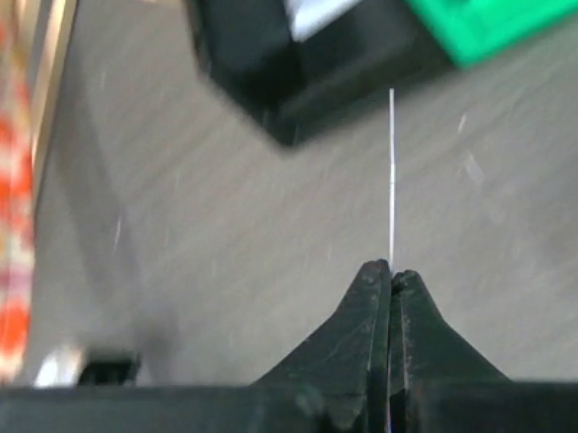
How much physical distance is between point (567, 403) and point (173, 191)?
44.6cm

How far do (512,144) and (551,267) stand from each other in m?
0.06

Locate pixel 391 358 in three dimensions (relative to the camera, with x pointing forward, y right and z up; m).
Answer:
(0.090, 0.015, -0.021)

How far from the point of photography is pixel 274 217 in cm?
40.1

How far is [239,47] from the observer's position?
1.113 ft

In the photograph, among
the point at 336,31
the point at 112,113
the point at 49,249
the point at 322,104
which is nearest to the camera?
the point at 322,104

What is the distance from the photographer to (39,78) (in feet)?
1.83

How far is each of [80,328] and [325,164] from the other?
285 mm

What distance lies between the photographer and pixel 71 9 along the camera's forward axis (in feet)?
1.79

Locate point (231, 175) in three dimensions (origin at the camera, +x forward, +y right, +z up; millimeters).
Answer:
(427, -36, 27)

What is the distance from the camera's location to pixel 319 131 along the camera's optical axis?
352 mm

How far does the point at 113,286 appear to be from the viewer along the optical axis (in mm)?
517

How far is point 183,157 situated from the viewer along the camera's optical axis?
45.8 centimetres

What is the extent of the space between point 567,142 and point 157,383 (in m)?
0.34

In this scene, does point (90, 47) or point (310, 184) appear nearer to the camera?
point (310, 184)

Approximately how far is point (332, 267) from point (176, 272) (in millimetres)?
142

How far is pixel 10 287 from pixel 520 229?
33.1 centimetres

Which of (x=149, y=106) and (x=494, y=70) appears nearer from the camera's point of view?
(x=494, y=70)

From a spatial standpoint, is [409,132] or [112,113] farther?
[112,113]

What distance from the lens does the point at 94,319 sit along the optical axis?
1.752ft

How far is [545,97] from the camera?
282 mm

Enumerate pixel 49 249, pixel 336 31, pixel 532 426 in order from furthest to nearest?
1. pixel 49 249
2. pixel 336 31
3. pixel 532 426

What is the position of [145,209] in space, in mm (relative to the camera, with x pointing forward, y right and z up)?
(488, -102, 6)
